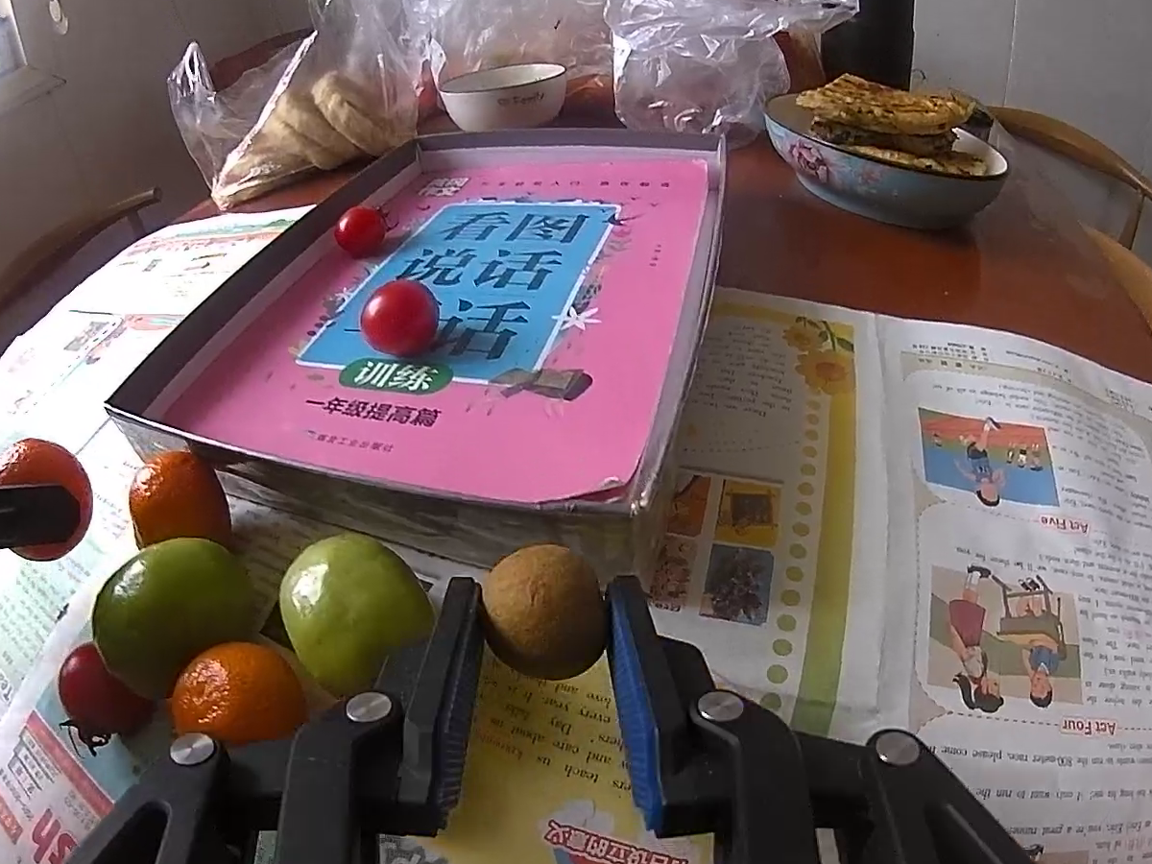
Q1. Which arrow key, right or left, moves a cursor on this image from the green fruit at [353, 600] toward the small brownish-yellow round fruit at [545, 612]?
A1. right

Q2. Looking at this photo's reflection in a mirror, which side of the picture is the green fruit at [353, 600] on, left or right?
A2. right

